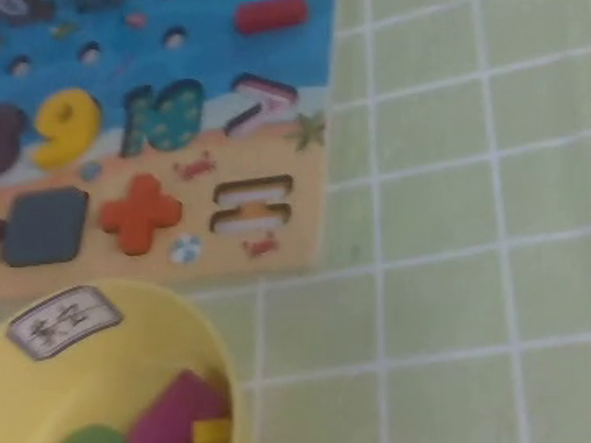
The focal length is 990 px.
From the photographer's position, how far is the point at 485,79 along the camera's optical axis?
391 millimetres

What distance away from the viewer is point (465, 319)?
13.70 inches

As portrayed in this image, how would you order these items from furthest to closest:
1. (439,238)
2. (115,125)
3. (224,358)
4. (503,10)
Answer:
(115,125)
(503,10)
(439,238)
(224,358)

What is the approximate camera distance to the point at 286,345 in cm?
36.8

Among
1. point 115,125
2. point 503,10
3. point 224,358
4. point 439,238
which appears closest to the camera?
point 224,358

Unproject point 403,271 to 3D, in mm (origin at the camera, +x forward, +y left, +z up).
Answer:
(365, -40, -19)

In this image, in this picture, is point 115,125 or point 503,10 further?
point 115,125

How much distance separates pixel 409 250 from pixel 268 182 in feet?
0.226

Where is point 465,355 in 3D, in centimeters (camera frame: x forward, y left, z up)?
(34.2, -5.9, -4.6)

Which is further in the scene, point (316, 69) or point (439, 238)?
point (316, 69)

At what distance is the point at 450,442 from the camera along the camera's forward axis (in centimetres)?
33.0

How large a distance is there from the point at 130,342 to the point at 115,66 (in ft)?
0.485

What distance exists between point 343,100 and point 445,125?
48mm

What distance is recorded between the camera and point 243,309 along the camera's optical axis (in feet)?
1.252

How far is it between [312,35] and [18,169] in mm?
145

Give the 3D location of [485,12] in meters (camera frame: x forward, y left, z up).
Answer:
(0.406, -0.078, 0.087)

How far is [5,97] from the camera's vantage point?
18.78 inches

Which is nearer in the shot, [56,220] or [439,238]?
[439,238]

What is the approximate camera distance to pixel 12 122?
462mm

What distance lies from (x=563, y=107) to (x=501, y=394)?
114 mm

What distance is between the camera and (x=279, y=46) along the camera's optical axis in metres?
0.432

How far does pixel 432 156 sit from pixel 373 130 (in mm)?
29

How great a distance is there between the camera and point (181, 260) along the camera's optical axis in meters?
0.398
